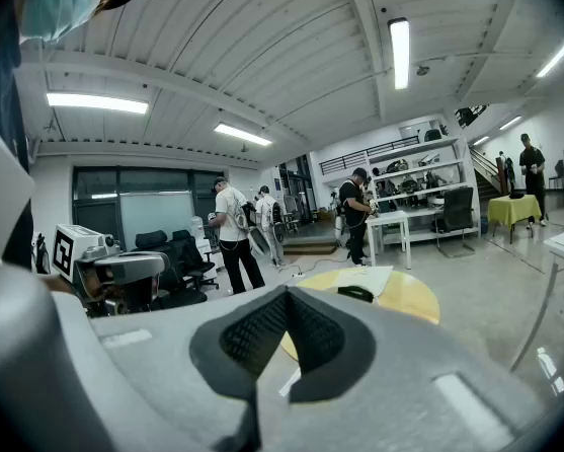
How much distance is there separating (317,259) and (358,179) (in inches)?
73.45

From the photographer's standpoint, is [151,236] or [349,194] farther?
[349,194]

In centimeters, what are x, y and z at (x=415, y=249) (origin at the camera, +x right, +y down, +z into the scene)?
(245.2, 49.3, 229.6)

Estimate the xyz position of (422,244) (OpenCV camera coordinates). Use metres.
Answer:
(2.756, 0.432, 2.388)

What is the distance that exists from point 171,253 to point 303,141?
370.4 centimetres

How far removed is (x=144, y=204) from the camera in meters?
2.83

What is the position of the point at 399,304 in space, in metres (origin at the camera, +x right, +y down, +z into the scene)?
(0.408, 0.286, 0.436)

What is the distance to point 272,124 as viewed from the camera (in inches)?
102.61

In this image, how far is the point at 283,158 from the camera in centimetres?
442.7

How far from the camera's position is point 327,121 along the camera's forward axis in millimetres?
2936

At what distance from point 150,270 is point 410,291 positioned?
2.482 feet

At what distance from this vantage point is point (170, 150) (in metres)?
2.81

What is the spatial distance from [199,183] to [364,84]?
14.425 ft

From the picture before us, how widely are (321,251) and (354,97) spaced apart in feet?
10.95

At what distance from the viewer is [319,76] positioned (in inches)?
63.36

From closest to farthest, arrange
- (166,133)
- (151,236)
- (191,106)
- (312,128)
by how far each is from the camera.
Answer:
(151,236) → (191,106) → (166,133) → (312,128)

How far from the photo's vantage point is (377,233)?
2867 mm

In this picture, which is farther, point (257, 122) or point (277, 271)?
point (277, 271)

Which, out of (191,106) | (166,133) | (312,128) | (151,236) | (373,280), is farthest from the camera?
(312,128)

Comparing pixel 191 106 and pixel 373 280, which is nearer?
pixel 373 280

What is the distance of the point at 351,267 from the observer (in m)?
2.49

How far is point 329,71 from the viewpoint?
1.51 metres

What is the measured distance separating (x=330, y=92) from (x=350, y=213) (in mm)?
2088
